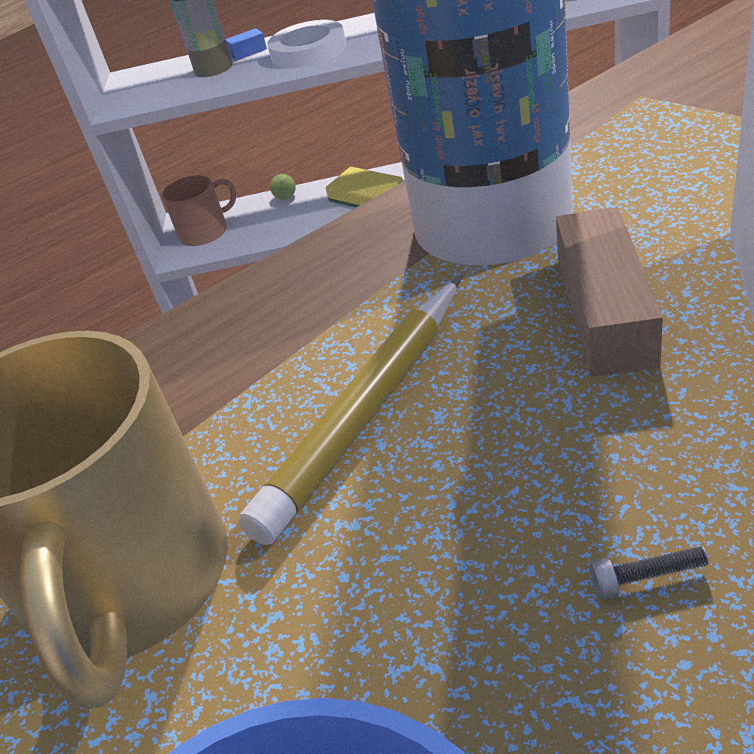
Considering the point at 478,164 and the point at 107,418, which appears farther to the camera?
the point at 478,164

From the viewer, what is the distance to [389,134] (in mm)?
2251

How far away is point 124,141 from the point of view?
138.4 centimetres

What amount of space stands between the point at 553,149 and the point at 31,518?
25.2 centimetres

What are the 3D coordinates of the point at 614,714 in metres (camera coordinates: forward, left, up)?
(0.226, -0.063, -0.089)

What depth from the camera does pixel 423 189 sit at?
37.6 centimetres

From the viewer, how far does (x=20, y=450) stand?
286 mm

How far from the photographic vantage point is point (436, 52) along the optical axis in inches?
12.81

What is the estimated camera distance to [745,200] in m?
0.334

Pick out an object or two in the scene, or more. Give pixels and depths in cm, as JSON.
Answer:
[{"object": "mug", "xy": [98, 510], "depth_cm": 23.1}, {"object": "bolt", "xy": [642, 569], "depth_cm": 24.8}]

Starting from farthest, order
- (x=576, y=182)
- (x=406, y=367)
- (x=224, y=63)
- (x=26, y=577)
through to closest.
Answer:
(x=224, y=63)
(x=576, y=182)
(x=406, y=367)
(x=26, y=577)

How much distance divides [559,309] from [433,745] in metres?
0.245

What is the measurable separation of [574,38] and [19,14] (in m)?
2.376

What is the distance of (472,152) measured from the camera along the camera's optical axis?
35.0cm

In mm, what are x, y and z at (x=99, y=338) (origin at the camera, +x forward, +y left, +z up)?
(266, 86, 12)

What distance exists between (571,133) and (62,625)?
366 mm

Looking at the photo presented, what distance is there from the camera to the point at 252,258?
55.38 inches

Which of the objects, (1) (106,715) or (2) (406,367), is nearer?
(1) (106,715)
